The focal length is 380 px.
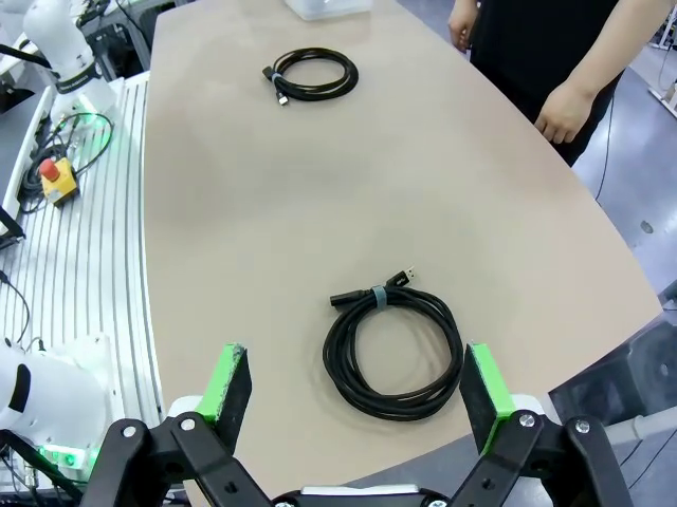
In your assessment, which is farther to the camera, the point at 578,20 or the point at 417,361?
the point at 578,20

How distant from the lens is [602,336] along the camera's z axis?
1.186 feet

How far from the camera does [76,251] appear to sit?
63.4cm

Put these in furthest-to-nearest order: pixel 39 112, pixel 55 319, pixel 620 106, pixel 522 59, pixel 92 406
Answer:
pixel 620 106 → pixel 39 112 → pixel 522 59 → pixel 55 319 → pixel 92 406

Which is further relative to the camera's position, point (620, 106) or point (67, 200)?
point (620, 106)

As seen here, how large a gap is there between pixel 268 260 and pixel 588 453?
1.273ft

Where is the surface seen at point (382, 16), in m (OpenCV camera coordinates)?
(0.096, -0.554, 0.739)

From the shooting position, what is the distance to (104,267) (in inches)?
24.03

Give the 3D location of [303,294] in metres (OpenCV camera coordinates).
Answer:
(-0.039, 0.035, 0.408)

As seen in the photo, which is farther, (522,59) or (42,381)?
(522,59)

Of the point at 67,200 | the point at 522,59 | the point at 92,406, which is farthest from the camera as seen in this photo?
the point at 67,200

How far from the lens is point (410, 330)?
15.02 inches

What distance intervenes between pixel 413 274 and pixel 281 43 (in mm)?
572

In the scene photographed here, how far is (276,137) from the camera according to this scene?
53.3 cm

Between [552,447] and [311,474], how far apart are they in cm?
28.5

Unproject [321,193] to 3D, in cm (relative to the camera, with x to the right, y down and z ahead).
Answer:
(-2.4, -8.5, 47.5)

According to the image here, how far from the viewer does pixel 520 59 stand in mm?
625

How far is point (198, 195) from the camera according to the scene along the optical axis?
0.486m

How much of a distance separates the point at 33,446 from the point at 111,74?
2207 millimetres

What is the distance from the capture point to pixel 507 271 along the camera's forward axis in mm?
408

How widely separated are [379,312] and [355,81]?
0.399 metres

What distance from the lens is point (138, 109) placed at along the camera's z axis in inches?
33.47

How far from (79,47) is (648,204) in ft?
7.902
